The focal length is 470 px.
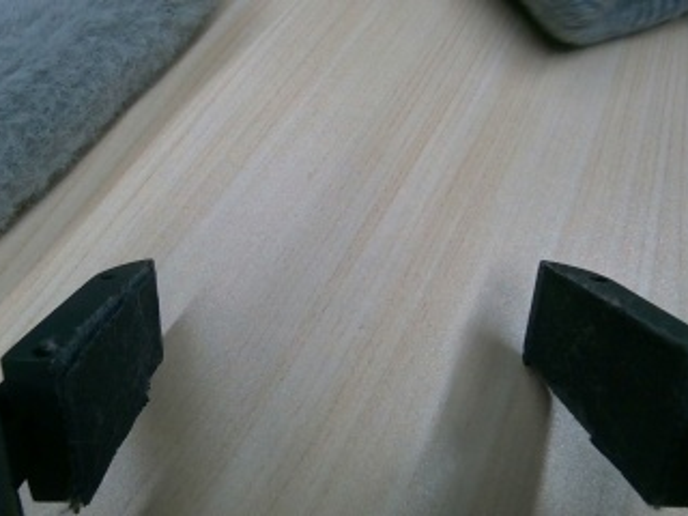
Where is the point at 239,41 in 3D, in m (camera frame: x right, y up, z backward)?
(-0.035, 0.071, -0.151)

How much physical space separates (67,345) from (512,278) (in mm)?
99

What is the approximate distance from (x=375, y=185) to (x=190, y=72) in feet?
0.231

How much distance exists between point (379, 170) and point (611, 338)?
74 millimetres

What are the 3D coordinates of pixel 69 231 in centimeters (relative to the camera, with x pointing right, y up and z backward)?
(-7.1, 0.7, -11.4)

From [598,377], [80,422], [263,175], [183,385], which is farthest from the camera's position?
[263,175]

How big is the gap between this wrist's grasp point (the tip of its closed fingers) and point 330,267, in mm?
7

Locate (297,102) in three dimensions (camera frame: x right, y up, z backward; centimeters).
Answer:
(-1.4, 4.7, -14.1)

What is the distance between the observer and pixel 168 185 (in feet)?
0.404

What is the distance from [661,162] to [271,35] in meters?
0.124

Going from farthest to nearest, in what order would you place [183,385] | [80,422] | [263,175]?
[263,175] → [183,385] → [80,422]

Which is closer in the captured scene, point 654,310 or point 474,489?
point 654,310

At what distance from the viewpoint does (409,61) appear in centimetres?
15.3

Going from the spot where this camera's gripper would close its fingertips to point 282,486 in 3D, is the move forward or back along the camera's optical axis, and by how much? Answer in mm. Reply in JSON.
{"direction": "back", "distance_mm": 21}

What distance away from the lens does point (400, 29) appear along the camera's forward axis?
0.160 metres

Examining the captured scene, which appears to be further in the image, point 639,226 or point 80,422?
point 639,226

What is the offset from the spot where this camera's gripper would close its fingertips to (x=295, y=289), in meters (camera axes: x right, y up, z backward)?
(-0.011, 0.000, 0.001)

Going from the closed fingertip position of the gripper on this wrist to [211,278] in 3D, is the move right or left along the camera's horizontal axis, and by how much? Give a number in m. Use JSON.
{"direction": "left", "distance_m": 0.032}

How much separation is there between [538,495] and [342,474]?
40mm

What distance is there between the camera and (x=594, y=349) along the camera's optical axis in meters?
0.080

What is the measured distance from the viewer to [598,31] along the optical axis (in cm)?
15.5

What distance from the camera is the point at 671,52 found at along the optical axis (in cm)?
16.3

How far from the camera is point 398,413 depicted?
4.01 inches

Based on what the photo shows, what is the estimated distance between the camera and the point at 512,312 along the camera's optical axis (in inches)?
4.54

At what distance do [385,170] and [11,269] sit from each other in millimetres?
100

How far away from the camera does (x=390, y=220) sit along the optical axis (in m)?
0.124
